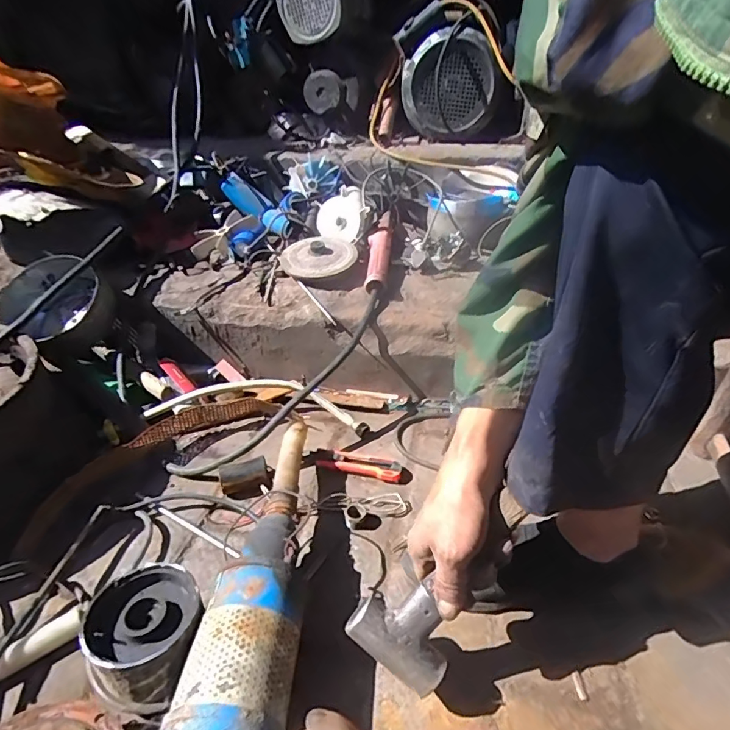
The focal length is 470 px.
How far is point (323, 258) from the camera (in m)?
0.888
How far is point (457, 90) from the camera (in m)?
1.147
